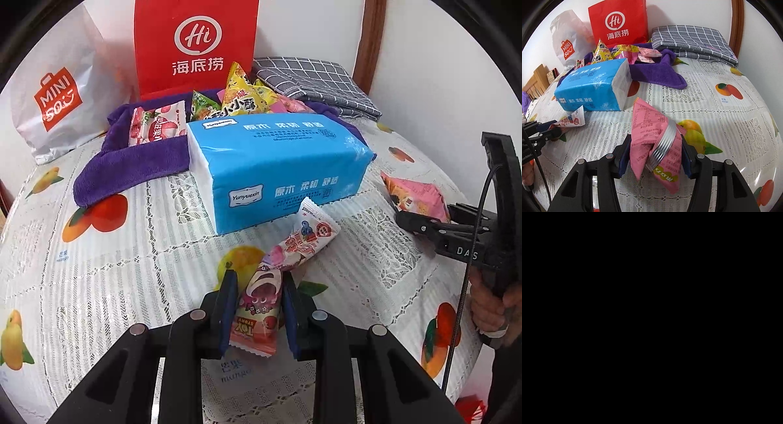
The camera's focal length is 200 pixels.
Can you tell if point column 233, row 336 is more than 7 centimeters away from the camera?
Yep
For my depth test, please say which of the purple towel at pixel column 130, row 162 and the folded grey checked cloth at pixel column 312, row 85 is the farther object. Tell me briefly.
The folded grey checked cloth sits farther back.
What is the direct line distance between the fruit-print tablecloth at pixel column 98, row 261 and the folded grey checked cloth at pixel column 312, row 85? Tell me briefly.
roughly 48.3 centimeters
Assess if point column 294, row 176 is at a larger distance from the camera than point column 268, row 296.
Yep
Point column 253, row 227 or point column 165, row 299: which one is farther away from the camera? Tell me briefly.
Point column 253, row 227 sits farther back.
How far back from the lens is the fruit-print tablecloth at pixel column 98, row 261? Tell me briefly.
I'd say 12.0 centimeters.
